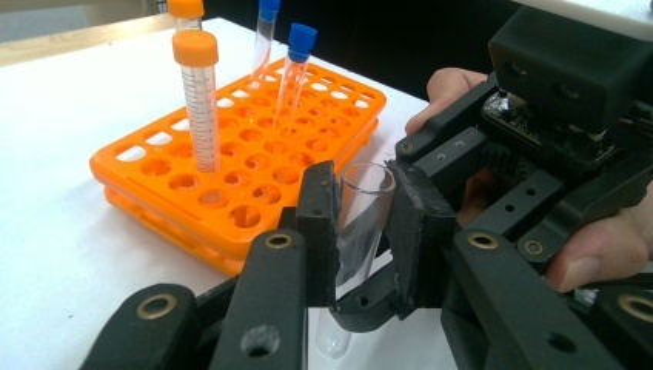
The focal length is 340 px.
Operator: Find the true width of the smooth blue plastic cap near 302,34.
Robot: 1.6 cm
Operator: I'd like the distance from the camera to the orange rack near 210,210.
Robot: 19.0 cm
